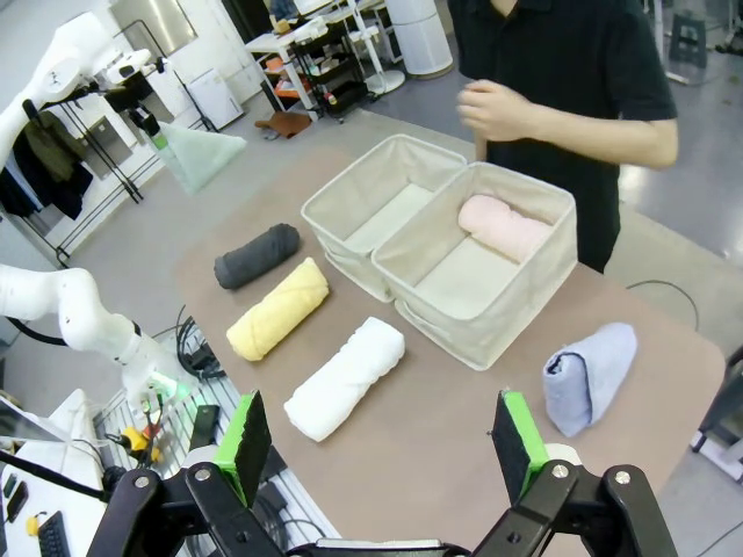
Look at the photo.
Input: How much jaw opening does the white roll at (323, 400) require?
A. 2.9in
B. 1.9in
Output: A
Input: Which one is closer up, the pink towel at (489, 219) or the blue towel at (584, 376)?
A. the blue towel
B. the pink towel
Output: A
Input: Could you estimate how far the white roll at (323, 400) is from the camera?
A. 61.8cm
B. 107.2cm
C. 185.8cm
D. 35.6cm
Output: A
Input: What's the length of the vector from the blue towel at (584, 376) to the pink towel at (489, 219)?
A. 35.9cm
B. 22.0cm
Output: A
